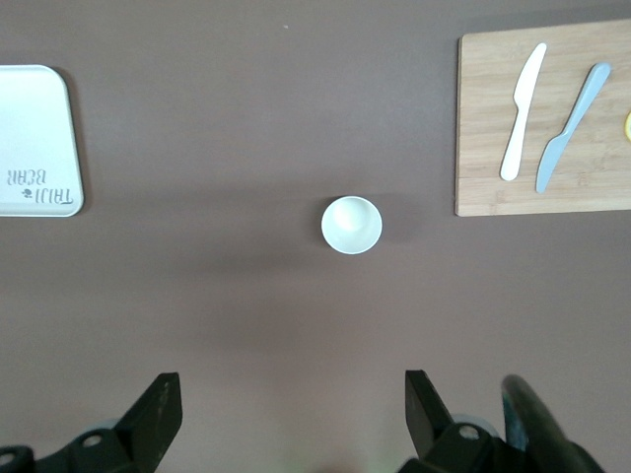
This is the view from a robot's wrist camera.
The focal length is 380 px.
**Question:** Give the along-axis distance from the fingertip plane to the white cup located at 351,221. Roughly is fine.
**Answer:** It's 39 centimetres.

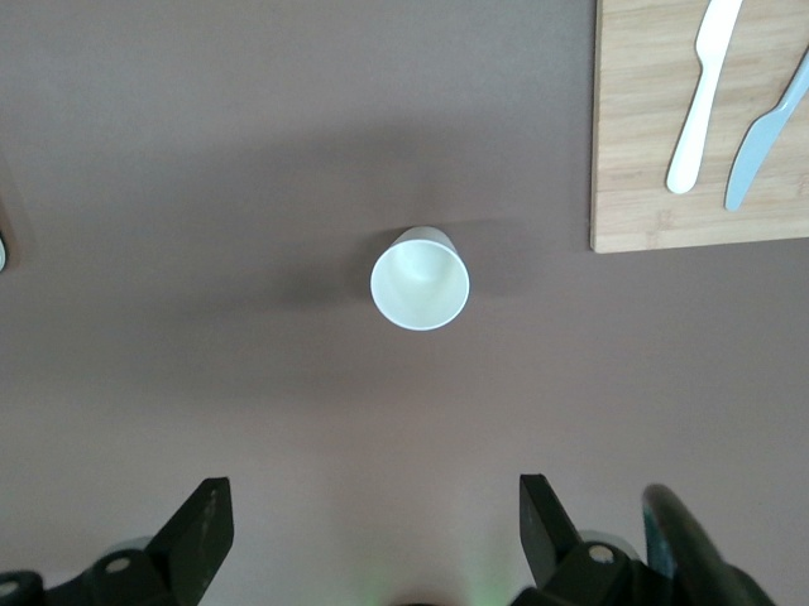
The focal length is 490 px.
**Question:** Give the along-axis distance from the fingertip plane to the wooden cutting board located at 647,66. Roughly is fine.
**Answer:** It's 23 centimetres.

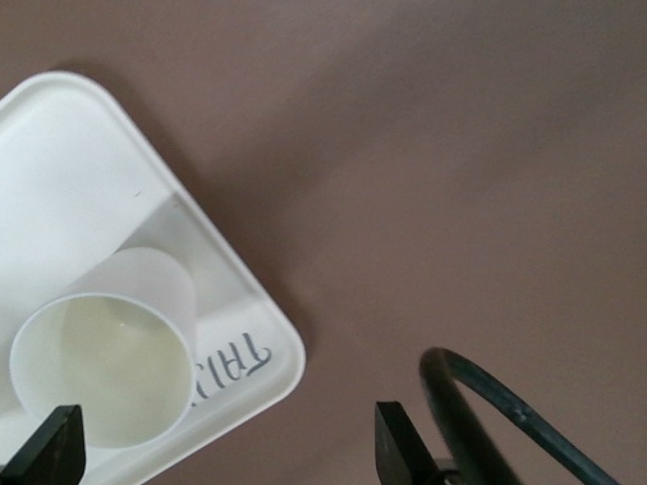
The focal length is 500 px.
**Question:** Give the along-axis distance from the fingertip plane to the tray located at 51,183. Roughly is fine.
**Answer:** It's 11 centimetres.

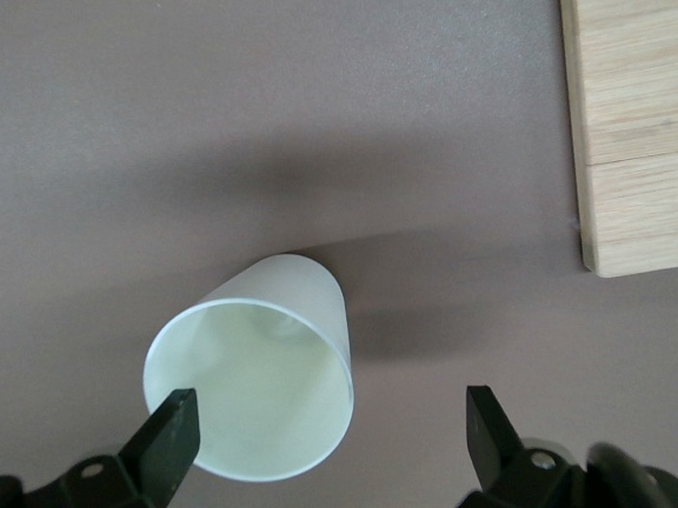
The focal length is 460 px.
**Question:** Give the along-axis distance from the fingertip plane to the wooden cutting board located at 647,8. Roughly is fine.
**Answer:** It's 4 centimetres.

